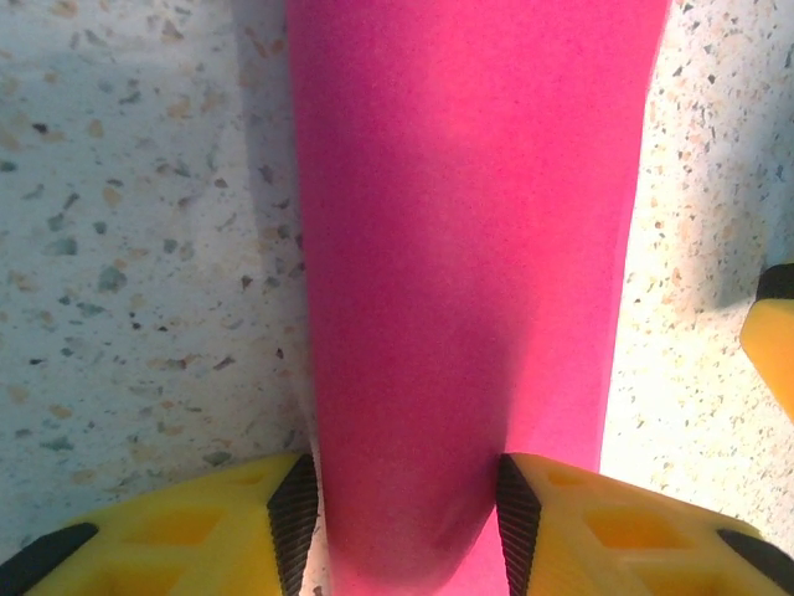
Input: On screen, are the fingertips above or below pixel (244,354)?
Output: below
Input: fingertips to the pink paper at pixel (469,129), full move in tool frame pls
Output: 0.4 inches to the right; 2.4 inches up; 0.7 inches forward
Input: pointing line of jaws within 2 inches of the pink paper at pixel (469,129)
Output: nope
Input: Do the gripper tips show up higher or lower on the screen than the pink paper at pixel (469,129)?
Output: lower
